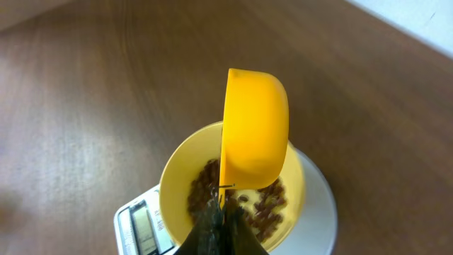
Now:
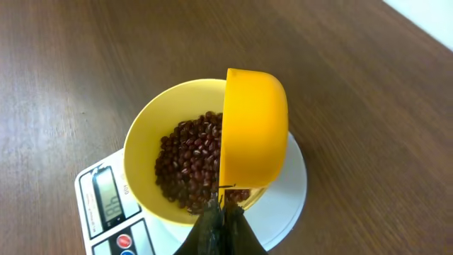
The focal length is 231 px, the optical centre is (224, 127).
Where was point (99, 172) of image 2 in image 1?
[135, 208]
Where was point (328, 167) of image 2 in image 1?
[358, 199]
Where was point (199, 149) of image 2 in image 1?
hidden
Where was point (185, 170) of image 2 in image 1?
hidden
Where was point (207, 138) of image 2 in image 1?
hidden
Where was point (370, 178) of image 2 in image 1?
[405, 210]
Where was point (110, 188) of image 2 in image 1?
[146, 224]
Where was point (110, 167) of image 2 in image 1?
[145, 203]
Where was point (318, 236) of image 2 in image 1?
out of view
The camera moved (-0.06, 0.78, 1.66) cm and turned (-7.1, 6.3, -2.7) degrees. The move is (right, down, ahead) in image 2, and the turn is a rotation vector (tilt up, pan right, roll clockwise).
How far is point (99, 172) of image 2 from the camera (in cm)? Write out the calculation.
Match in image 1: (135, 208)
Lens distortion: small
Without the rotation = (135, 208) rotated by (7.1, -6.3, 2.7) degrees = (105, 175)
Shift in x = 105 − 99 = 6 px, too small to triangulate
Estimated depth ≈ 24.1 cm
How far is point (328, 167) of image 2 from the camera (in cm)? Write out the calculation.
Match in image 1: (358, 199)
Lens distortion: small
Without the rotation = (358, 199) rotated by (7.1, -6.3, 2.7) degrees = (320, 171)
Shift in x = 320 − 328 = -8 px, too small to triangulate
Estimated depth ≈ 24.3 cm
